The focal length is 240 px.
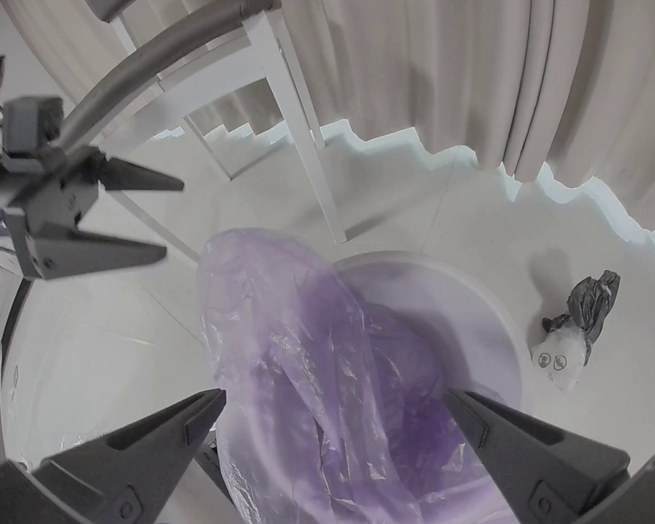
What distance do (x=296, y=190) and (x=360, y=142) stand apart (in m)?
0.254

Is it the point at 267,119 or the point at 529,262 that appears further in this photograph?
the point at 267,119

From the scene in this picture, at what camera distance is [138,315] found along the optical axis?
0.593 metres

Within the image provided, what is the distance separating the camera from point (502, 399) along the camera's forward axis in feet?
0.485

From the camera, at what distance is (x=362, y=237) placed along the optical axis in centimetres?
51.1

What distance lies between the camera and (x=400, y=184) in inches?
22.10

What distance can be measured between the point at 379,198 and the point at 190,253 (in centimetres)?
45.0

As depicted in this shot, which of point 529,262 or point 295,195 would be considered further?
point 295,195

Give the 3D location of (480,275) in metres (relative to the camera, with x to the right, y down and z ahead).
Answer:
(0.293, 0.024, 0.402)

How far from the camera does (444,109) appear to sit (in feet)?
1.478

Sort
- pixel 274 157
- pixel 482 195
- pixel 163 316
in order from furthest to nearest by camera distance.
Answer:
pixel 274 157, pixel 163 316, pixel 482 195

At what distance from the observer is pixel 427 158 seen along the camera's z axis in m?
0.584

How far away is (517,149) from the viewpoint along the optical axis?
0.394m

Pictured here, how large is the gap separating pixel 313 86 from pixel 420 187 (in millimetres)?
440

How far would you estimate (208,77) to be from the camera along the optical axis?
0.210 metres

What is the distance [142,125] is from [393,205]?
1.615 ft

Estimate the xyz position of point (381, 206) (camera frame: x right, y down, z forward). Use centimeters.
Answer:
(12.6, -12.9, 54.1)

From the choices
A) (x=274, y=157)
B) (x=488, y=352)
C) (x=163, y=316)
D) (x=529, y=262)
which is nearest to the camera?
(x=488, y=352)

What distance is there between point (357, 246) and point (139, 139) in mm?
425

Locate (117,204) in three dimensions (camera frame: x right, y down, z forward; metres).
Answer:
(-0.352, -0.102, 0.315)

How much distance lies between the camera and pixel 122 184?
0.158 m

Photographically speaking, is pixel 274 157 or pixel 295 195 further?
pixel 274 157

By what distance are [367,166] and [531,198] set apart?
43.0 centimetres
